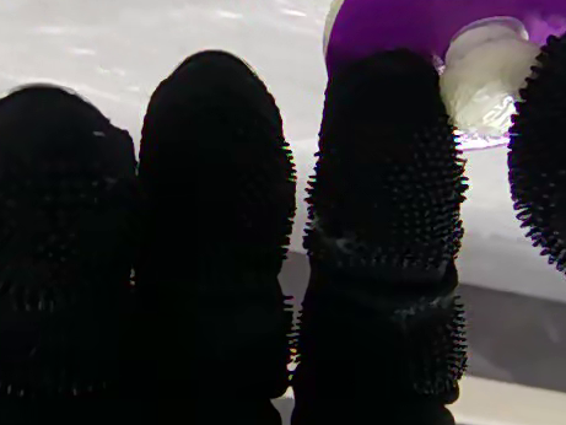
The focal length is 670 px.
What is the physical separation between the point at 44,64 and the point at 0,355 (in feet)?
0.495

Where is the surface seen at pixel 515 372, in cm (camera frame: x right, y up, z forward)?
(19.8, -13.9, 62.9)

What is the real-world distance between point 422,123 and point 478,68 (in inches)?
0.43

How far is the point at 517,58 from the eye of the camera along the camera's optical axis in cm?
9.9

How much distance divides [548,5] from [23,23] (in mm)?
137

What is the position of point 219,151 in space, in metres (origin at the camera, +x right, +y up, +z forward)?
(-0.008, 0.008, 0.085)

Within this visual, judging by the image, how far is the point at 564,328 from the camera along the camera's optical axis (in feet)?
2.170

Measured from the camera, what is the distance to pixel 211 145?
0.085 metres

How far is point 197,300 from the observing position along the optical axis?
91mm

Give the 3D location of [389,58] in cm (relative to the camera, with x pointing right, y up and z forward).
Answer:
(1.6, 2.4, 10.7)

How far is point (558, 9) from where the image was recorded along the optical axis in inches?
4.17

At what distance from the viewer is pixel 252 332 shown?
9.5 cm

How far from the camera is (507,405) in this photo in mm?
623

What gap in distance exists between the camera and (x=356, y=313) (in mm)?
104

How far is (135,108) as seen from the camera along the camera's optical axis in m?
0.243

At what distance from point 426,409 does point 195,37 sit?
0.392ft
